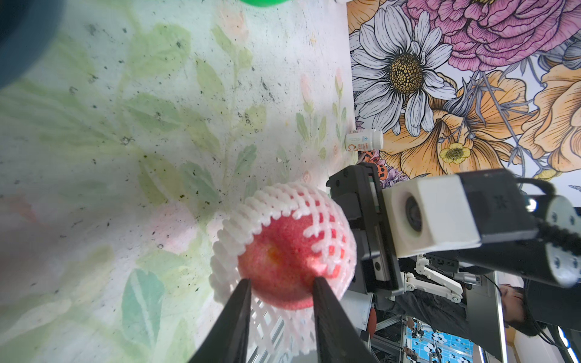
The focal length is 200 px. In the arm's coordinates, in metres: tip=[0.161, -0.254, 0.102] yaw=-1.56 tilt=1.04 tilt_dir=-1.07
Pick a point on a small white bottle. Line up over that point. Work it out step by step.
Small white bottle: at (364, 139)
Going straight down, the gripper lands at: (284, 290)
Offset right in the picture ≈ 0.430 m
Offset up in the picture ≈ 0.109 m
Picture right, in the arm's axes = (cos(yaw), sin(yaw)) = (cos(-1.56), sin(-1.56)) = (0.011, -1.000)
Picture up, in the arm's axes = (-sin(yaw), cos(yaw)) = (1.000, 0.011)
Move = offset right · picture right + offset up · picture up = 0.430 · (0.011, -1.000) + 0.109 · (1.000, 0.011) = (0.114, -0.429) m
New position = tip + move = (0.161, -0.254) + (0.114, -0.429) = (0.275, -0.683) m
Distance to move = √(0.114² + (-0.429)²) = 0.444 m
Lined up already (within 0.02 m)? 0.444 ≥ 0.02, so no
